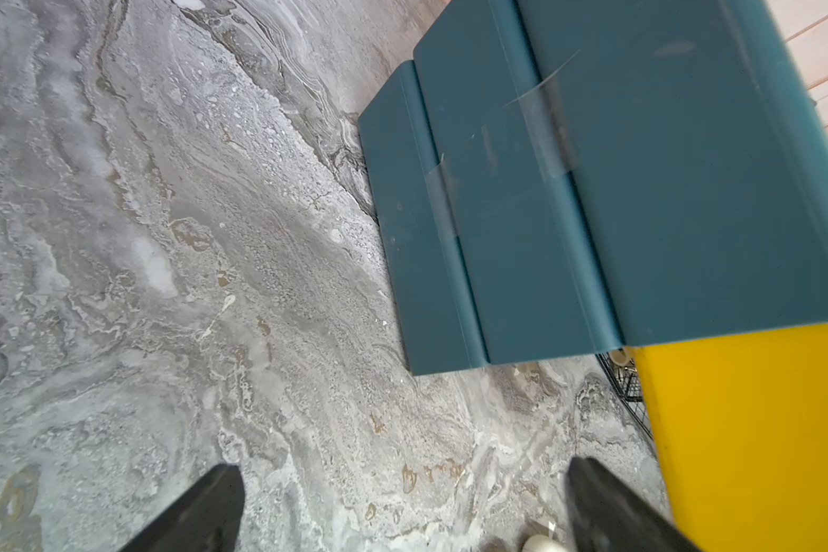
The TCP must translate sideways to align with the chest seen at 591,177, by 8.1 cm to the right.
Pointing the TCP at the chest seen at 591,177 means moving it in the image up.
Depth-wise, along the approach, the chest seen at 591,177 lies in front of the fingers by 9.1 cm.
